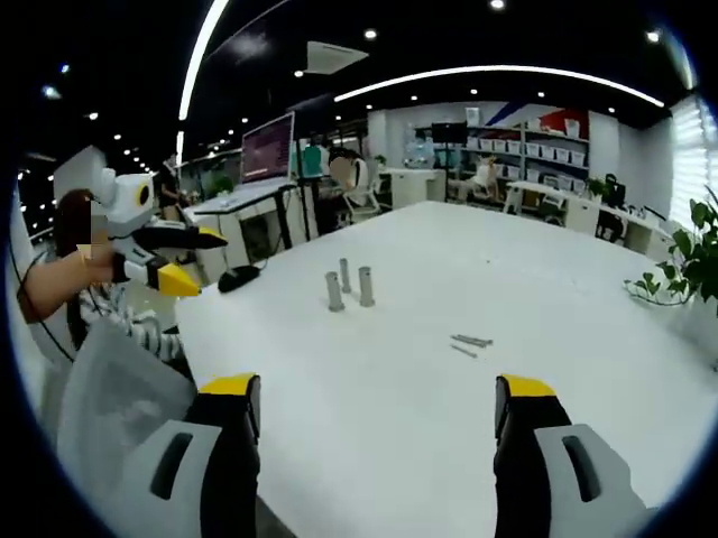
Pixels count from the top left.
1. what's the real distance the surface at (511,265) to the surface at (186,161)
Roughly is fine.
About 6.0 m apart.
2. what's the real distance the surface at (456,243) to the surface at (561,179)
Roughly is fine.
About 4.7 m apart.
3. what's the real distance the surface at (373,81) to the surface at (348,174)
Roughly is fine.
About 3.2 m apart.
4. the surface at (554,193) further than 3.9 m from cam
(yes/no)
No.
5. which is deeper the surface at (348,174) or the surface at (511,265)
The surface at (348,174) is the farther one.
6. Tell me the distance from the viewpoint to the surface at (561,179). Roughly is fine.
3.3 m.
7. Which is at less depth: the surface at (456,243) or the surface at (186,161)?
It looks like the surface at (456,243) is nearer.
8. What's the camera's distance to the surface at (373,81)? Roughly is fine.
It's about 3.6 m away.
